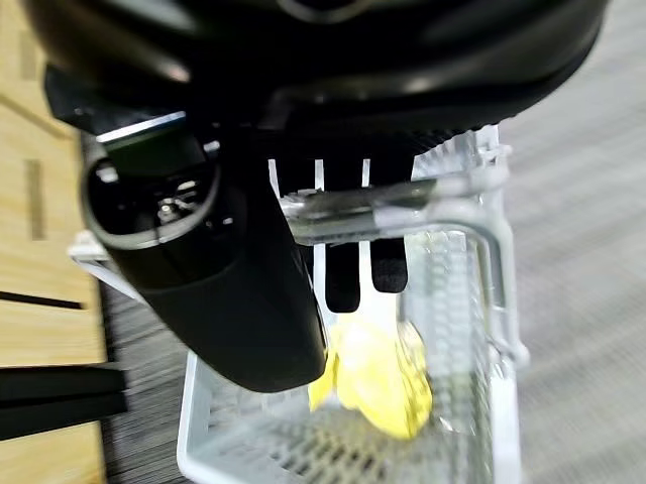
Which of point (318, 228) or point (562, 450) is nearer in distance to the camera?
point (318, 228)

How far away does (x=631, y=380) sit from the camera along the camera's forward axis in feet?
1.560

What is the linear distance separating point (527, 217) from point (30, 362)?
0.940 m

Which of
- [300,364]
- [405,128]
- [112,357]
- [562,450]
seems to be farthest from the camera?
[112,357]

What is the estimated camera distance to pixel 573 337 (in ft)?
1.670

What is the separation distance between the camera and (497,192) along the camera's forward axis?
0.125m

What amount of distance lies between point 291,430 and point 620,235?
2.133 ft

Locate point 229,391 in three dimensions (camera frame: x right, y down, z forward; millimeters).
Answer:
(-104, 160, 349)

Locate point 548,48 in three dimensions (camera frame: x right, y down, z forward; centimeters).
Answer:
(3.7, -3.3, 4.9)

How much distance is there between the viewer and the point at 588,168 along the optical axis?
59.7 cm

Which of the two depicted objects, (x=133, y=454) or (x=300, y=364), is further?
(x=133, y=454)

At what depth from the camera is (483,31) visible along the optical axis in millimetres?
44

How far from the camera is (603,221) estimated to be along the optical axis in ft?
1.839

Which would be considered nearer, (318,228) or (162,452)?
(318,228)

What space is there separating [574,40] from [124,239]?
0.082m

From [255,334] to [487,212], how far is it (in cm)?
9.2

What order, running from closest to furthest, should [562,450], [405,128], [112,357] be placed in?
[405,128] < [562,450] < [112,357]

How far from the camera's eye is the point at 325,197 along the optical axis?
9.6 cm

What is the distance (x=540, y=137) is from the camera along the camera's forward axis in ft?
2.089

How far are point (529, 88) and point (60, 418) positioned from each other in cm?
76.7

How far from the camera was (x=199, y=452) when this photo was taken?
30.4 centimetres

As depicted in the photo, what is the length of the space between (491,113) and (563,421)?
61.6 centimetres

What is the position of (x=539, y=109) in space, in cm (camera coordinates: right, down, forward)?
(46.9, -30.6, 65.7)
